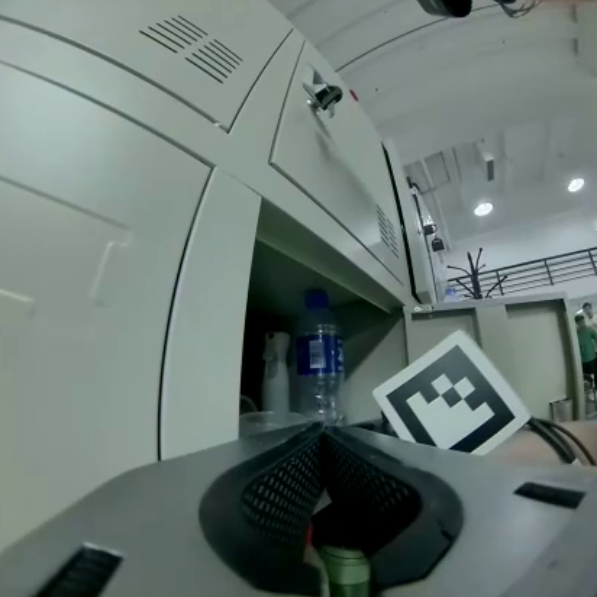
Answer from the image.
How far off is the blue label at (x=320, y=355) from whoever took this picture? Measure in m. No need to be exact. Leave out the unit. 0.26
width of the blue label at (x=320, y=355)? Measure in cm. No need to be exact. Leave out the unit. 6
